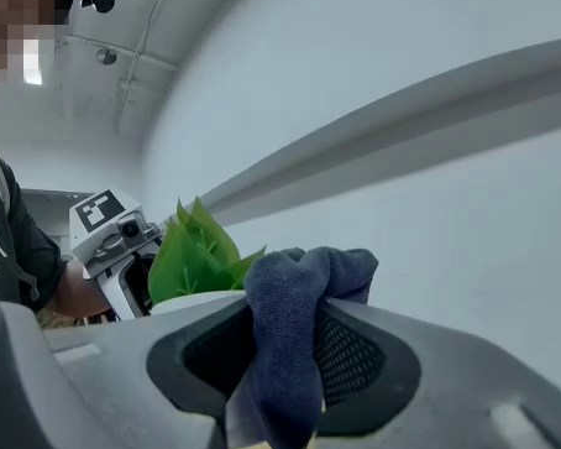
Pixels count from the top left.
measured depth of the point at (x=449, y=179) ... 367 millimetres
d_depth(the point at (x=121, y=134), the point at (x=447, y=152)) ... 1772 millimetres
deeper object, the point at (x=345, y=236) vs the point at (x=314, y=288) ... the point at (x=345, y=236)
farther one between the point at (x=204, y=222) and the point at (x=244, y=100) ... the point at (x=244, y=100)
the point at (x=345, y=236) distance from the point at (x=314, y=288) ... 523 millimetres
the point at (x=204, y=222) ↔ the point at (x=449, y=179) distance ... 551 millimetres
